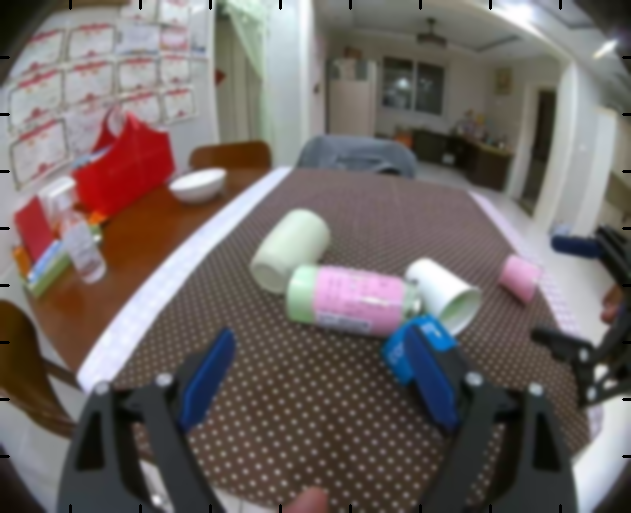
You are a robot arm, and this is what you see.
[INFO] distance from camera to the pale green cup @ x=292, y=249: 29 cm.
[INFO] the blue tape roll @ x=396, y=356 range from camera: 20 cm.
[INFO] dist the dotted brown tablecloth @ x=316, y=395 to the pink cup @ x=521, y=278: 34 cm.
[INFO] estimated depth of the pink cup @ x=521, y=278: 27 cm.
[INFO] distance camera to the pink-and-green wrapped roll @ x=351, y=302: 23 cm.
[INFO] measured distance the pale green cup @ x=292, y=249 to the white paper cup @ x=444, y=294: 18 cm.
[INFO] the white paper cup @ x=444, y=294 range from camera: 23 cm.
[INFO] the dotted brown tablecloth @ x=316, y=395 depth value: 21 cm.
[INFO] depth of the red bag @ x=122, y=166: 57 cm.
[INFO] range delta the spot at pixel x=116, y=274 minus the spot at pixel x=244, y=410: 15 cm.
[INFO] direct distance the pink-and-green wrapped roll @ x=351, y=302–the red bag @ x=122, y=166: 84 cm.
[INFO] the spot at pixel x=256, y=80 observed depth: 182 cm.
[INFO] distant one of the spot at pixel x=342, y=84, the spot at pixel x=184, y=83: The spot at pixel x=342, y=84.
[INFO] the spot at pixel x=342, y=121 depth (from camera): 341 cm.
